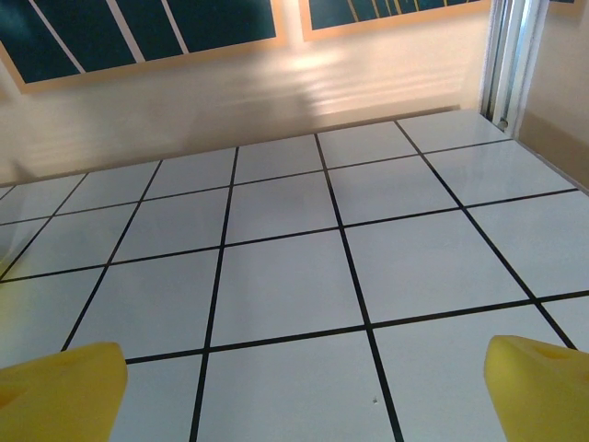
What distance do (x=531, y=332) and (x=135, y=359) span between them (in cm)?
23.3

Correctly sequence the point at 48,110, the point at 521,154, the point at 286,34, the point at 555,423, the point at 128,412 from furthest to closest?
1. the point at 48,110
2. the point at 286,34
3. the point at 521,154
4. the point at 128,412
5. the point at 555,423

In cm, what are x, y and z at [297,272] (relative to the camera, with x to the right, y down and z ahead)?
(0.3, 3.4, 26.6)

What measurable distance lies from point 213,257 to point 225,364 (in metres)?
0.101

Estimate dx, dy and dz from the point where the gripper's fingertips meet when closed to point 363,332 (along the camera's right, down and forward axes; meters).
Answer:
(0.039, 0.030, 0.123)

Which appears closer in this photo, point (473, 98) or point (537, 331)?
point (537, 331)

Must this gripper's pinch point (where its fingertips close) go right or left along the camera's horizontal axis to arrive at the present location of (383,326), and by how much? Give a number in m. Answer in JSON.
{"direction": "right", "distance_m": 0.051}

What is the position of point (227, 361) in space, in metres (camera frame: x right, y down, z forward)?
(-0.039, 0.081, 0.215)

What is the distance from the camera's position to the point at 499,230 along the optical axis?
0.880 ft

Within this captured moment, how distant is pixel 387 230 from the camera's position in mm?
287

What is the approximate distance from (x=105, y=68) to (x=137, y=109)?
0.055 m

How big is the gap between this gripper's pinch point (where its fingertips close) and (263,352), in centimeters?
13.2

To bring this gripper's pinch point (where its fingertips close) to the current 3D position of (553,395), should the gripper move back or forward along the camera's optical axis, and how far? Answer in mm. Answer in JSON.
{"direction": "back", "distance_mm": 24}

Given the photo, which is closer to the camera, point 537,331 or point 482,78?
point 537,331

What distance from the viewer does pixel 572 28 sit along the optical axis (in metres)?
0.358

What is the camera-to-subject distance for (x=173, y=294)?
10.50 inches

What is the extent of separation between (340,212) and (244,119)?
22.6 centimetres

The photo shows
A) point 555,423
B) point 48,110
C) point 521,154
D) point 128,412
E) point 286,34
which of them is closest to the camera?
point 555,423

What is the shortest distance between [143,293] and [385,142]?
29.4 cm

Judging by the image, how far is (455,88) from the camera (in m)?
0.469

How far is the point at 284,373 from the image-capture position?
0.203 metres

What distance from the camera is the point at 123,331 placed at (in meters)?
0.246

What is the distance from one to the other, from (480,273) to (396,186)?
0.402 ft

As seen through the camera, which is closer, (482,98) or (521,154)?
(521,154)

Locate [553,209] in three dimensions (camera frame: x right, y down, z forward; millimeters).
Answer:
(200, -12, 277)

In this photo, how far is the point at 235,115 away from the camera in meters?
0.468

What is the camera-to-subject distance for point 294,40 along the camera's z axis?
42.5 cm
